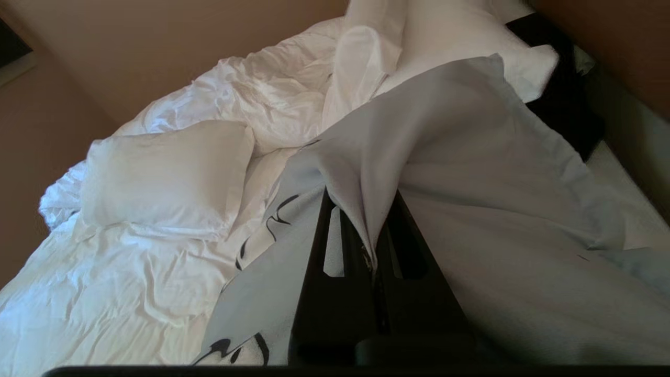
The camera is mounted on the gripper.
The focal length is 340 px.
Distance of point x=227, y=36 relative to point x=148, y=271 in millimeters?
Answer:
about 1785 mm
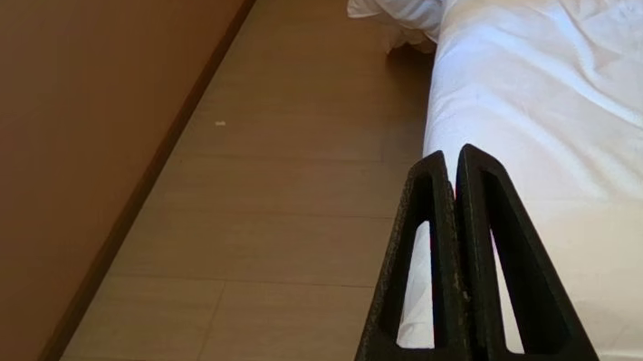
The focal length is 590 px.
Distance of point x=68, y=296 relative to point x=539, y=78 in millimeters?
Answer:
about 990 mm
